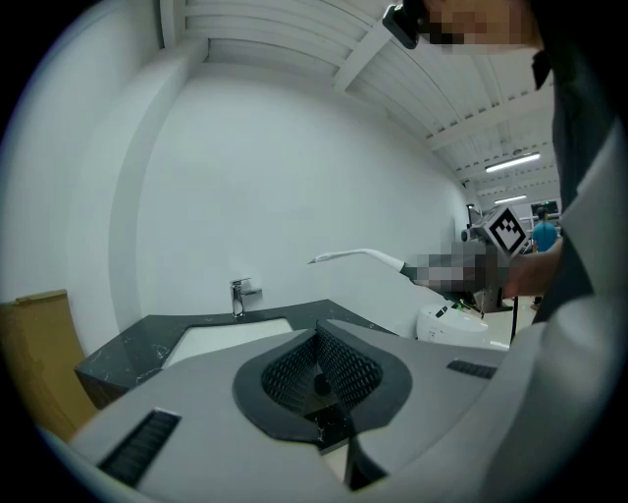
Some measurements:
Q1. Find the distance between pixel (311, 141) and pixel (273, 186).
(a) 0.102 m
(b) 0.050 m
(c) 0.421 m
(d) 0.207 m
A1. (c) 0.421 m

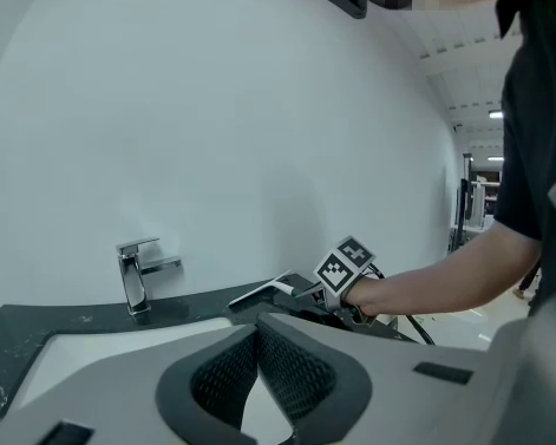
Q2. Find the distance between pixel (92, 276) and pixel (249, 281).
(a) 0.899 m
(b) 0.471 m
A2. (b) 0.471 m

